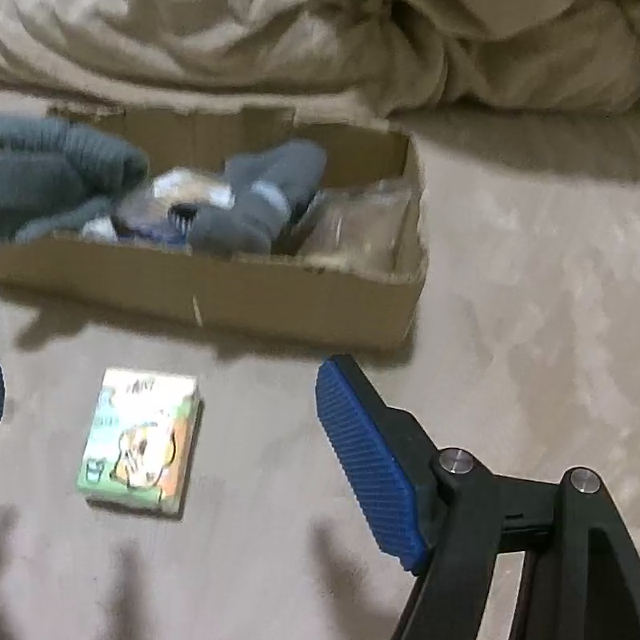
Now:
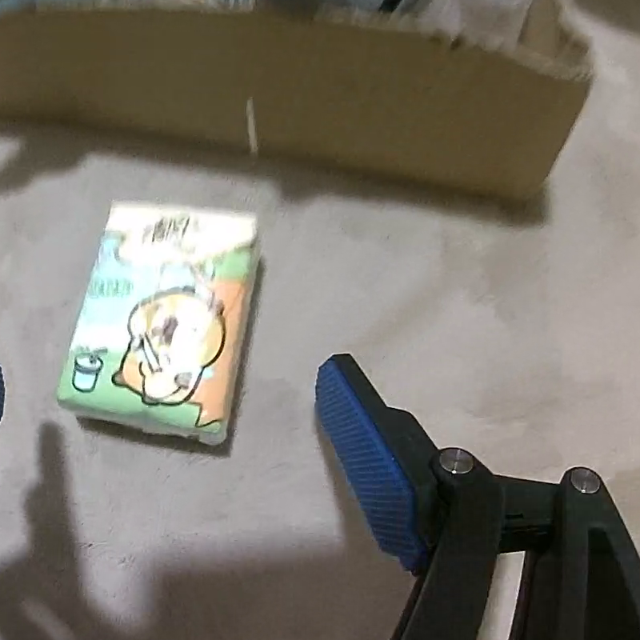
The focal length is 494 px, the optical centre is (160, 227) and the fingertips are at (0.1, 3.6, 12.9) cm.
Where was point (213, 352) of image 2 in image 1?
[169, 459]
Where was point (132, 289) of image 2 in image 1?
[119, 422]
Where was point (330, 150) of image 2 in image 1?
[250, 323]
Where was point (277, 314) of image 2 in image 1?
[210, 435]
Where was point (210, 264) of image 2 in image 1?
[167, 408]
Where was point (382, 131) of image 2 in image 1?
[281, 316]
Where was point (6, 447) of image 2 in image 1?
[39, 519]
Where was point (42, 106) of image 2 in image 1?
[50, 285]
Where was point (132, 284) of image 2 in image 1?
[119, 419]
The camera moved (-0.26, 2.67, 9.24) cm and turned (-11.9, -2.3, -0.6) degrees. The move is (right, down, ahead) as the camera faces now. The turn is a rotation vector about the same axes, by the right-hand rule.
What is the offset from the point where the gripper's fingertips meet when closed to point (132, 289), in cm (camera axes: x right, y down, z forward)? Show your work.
Same point in image 1: (119, 422)
Lens distortion: too large to triangulate
Depth ≈ 13.5 cm
Right of the camera = (x - centre x) · depth / focal length = (132 - 160) · 13.5 / 494 = -0.8 cm
Down from the camera = (y - centre y) · depth / focal length = (289 - 227) · 13.5 / 494 = 1.7 cm
Offset = (right, down, depth) - fingertips = (-0.8, 1.7, 13.5) - (0.1, 3.6, 12.9) = (-0.9, -1.9, 0.6) cm
Between the fingers? maybe
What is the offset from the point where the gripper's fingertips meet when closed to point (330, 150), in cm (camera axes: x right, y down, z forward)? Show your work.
Same point in image 1: (250, 323)
Lens distortion: too large to triangulate
Depth ≈ 16.7 cm
Right of the camera ≈ 6.1 cm
Down from the camera ≈ -2.8 cm
Offset = (right, down, depth) - fingertips = (6.1, -2.8, 16.7) - (0.1, 3.6, 12.9) = (6.0, -6.4, 3.8) cm
Between the fingers? no
